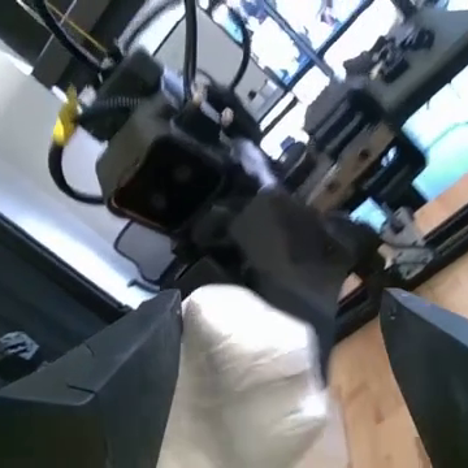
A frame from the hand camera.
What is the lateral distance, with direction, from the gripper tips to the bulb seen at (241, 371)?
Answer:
With respect to the gripper tips, the lateral displacement of the bulb seen at (241, 371) is 13 mm left.
